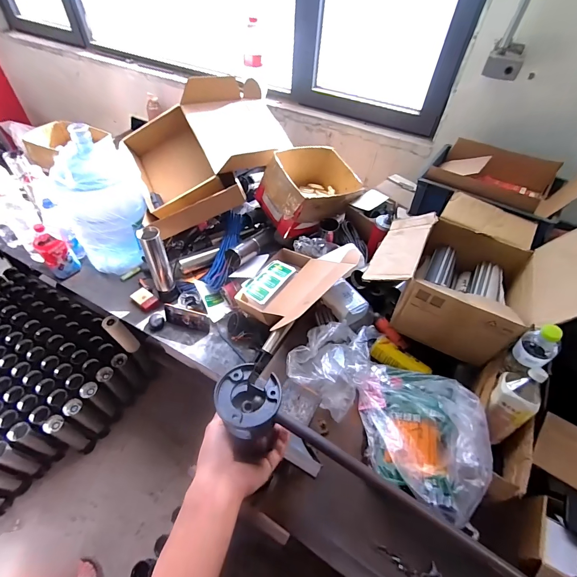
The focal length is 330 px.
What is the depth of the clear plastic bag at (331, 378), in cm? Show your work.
Endpoints: (372, 326), (311, 393)
Real size ≈ 23.9 cm
Apparent size = √((372 - 311)² + (393 - 326)²) = 91 px
Distance from the camera = focal length · real size / apparent size = 330 · 23.9 / 91 = 86.7 cm
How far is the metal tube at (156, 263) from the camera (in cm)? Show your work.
Endpoints: (145, 226), (168, 292)
Real size ≈ 23.3 cm
Apparent size = √((168 - 145)² + (292 - 226)²) = 70 px
Distance from the camera = focal length · real size / apparent size = 330 · 23.3 / 70 = 109.8 cm
